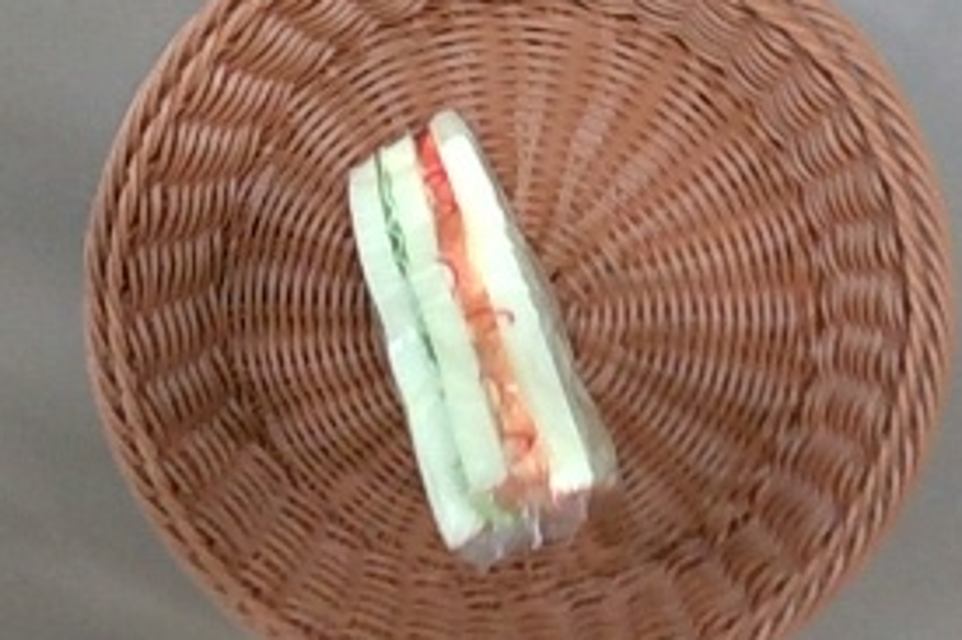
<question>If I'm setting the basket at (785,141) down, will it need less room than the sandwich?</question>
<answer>No.</answer>
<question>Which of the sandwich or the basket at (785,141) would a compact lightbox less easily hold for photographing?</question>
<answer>The basket.</answer>
